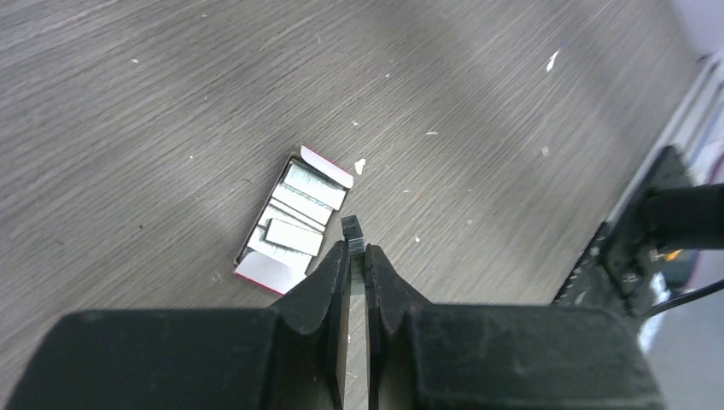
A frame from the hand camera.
[request] farther from camera: the point at (64, 301) than the point at (591, 157)? (Y/N)
[reply] N
[request] Which object lies further away from the lens, the point at (569, 61) or the point at (154, 151)?
[reply] point at (569, 61)
[request] is the point at (283, 312) nearer to camera compared to the point at (258, 107)
(Y/N)
[reply] Y
